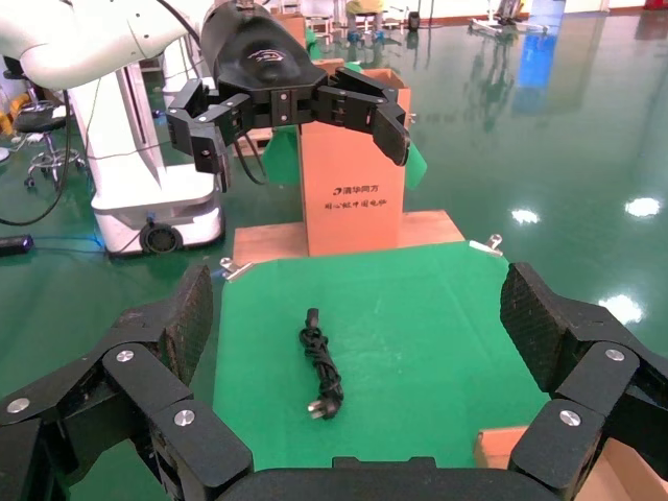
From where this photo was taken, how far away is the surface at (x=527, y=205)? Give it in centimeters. roughly 236.6 centimeters
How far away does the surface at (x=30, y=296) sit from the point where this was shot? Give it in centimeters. roughly 211.9 centimeters
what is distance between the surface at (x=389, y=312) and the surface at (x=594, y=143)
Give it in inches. roughly 109.9 inches
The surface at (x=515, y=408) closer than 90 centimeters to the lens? yes
